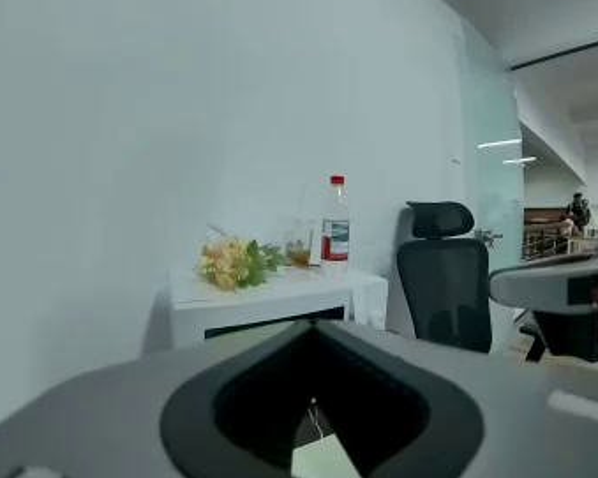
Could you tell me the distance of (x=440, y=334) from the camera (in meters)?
0.952

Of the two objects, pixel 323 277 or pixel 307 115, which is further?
pixel 307 115

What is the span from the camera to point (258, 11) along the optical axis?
69.7 centimetres

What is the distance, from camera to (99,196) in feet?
1.899

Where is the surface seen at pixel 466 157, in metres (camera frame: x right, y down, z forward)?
(0.993, -0.457, 1.348)

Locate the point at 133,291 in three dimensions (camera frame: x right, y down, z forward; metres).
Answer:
(-0.428, 0.147, 0.643)

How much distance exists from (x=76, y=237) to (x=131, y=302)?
8.40 inches

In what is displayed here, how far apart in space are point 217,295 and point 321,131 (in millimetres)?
661

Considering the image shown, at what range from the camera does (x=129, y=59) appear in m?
0.555

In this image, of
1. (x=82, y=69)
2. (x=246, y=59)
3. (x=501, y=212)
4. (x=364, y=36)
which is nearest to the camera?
(x=82, y=69)

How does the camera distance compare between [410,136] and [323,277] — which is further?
[410,136]

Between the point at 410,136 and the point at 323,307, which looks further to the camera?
the point at 410,136

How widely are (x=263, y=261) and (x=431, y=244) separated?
2.514 ft

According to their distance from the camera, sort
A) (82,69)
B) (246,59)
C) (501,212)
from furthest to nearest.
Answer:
(501,212)
(246,59)
(82,69)

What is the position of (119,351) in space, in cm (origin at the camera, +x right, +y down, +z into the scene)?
(-47.6, 31.3, 63.4)

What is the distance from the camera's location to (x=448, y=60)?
1240mm

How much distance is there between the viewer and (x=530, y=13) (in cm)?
120.8

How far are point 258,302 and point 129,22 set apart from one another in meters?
0.816

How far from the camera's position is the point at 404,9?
103.9 centimetres

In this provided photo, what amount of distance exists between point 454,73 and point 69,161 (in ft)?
6.189

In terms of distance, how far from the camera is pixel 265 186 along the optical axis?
785 millimetres

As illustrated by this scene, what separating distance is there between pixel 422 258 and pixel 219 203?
2.506 ft

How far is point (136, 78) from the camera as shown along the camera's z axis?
574mm
